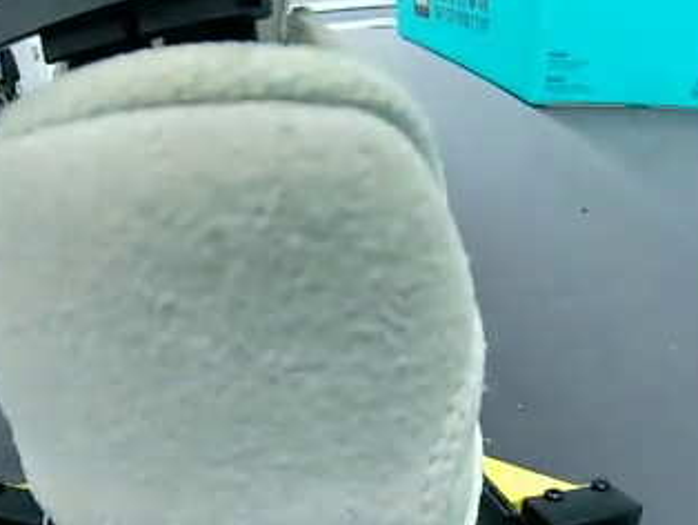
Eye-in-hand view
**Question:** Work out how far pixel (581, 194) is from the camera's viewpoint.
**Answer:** 0.249 metres

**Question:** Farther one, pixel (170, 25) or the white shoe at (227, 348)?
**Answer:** pixel (170, 25)

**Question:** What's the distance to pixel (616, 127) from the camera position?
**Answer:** 0.336 metres

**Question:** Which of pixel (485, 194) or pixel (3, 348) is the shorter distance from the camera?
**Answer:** pixel (3, 348)

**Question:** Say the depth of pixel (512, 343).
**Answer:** 0.164 metres

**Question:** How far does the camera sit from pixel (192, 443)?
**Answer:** 0.047 metres

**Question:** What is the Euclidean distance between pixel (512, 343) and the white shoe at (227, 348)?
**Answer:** 0.140 metres

